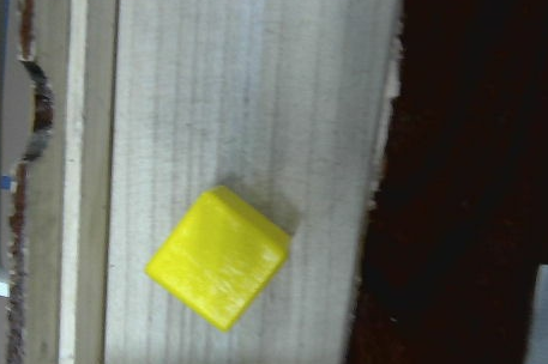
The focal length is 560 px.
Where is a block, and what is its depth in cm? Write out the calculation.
Pixel: (221, 255)
Opposite edges: (185, 302), (256, 210)
Span in the image = sqrt((256 - 185)^2 + (302 - 210)^2) = 116 px
Actual span ≈ 5.7 cm
Depth = focal length * actual span / span in the image = 560 * 5.7 / 116 = 27.5 cm
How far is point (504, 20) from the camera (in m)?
0.206
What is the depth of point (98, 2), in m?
0.271
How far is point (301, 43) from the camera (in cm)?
29.0
